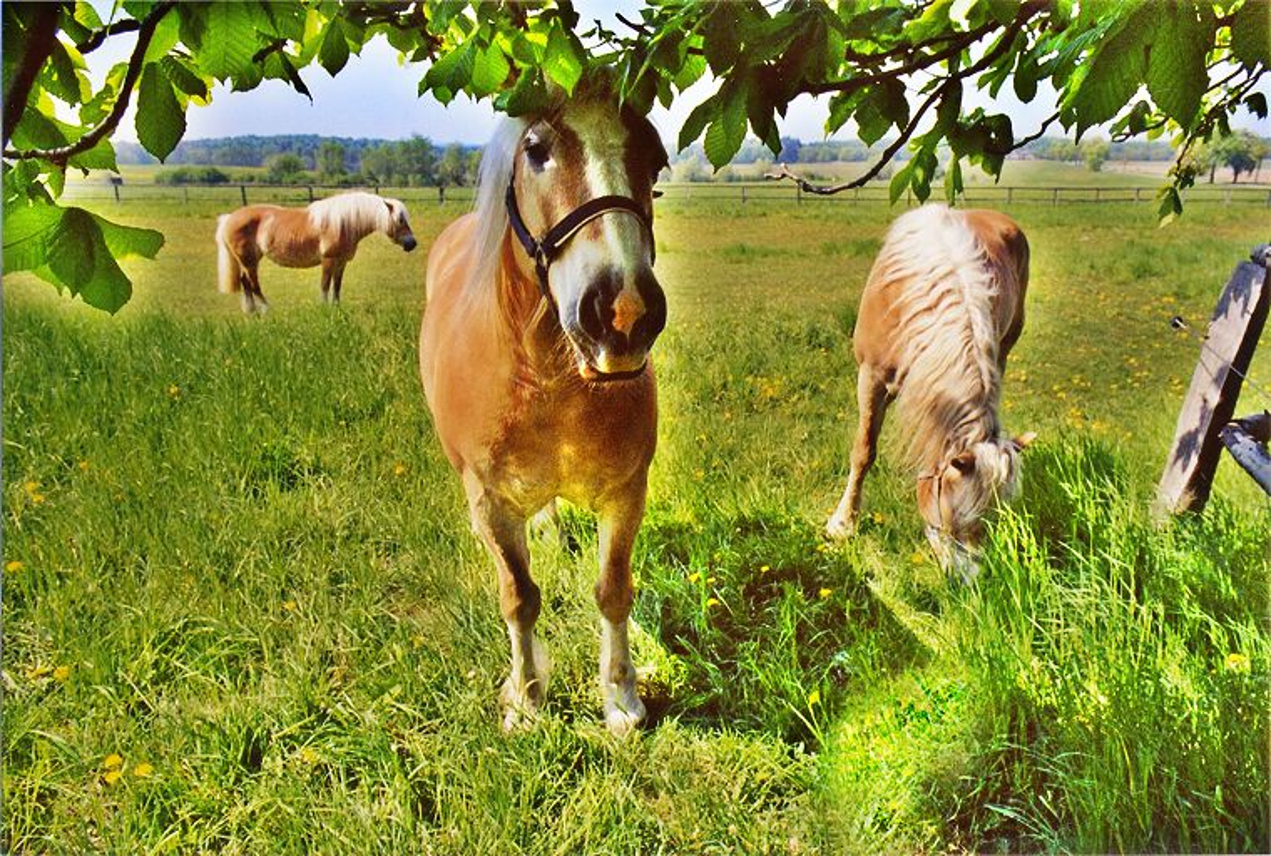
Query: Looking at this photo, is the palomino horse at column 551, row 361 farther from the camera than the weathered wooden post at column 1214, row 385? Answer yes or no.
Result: no
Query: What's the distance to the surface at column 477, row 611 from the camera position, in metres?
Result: approximately 2.885 m
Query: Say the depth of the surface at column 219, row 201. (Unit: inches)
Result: approximately 108.3 in
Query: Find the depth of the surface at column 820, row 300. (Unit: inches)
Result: approximately 127.8 in
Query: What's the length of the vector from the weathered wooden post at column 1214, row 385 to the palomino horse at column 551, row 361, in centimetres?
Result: approximately 249.7 cm
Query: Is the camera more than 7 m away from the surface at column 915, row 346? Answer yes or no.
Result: no
